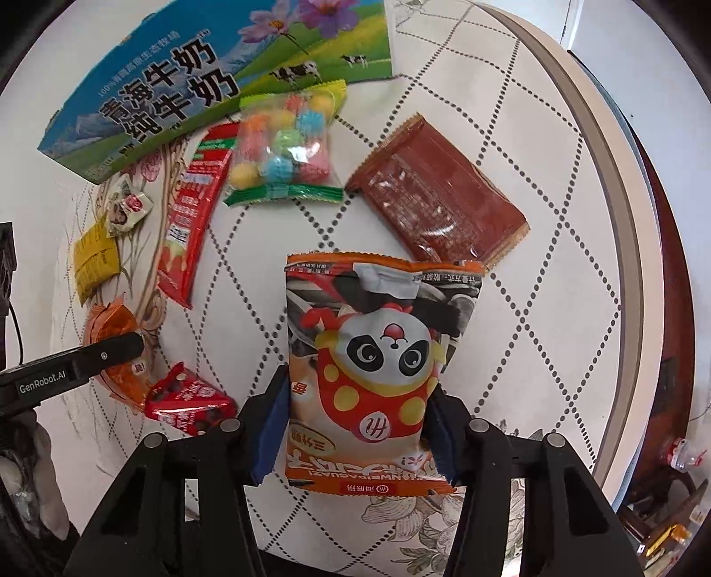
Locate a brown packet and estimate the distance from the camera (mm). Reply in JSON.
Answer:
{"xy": [440, 204], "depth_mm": 123}

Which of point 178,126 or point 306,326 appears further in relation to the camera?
point 178,126

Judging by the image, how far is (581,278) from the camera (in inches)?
4.18

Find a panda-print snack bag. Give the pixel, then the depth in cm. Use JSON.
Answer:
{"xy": [378, 355], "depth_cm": 8.9}

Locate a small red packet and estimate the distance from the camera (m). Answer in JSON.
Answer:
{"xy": [187, 400], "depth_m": 0.139}

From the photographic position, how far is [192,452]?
2.51 inches

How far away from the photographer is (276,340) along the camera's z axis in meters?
0.141

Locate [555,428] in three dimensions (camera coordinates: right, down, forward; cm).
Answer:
(11.5, 7.4, 11.4)

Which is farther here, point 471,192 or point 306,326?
point 471,192

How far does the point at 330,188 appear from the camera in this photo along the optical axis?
13.7cm

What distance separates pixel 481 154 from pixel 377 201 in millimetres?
65

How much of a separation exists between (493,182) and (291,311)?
0.382 feet

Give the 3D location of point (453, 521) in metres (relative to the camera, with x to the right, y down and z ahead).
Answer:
(0.060, 0.135, 0.118)

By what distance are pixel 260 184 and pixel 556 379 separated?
197 mm

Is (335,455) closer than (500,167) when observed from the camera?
Yes

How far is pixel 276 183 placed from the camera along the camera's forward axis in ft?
0.451

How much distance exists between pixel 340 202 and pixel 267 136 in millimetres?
61

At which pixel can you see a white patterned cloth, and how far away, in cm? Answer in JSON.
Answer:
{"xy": [511, 116], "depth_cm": 11.2}

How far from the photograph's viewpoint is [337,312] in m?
0.090

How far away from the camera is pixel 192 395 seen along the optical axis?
14.4 centimetres

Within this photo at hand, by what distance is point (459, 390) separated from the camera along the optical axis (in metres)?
0.125
